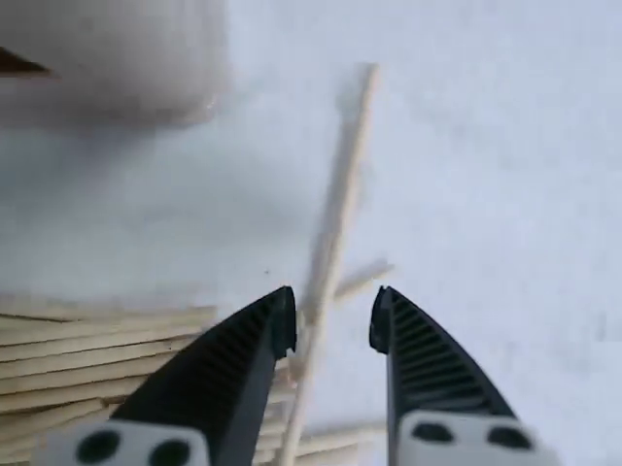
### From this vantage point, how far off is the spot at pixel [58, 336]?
Roughly 16.5 cm.

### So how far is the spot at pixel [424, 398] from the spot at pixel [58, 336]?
Roughly 14.2 cm.

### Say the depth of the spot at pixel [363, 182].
Roughly 17.0 cm.

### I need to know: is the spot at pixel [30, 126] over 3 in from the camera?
Yes.

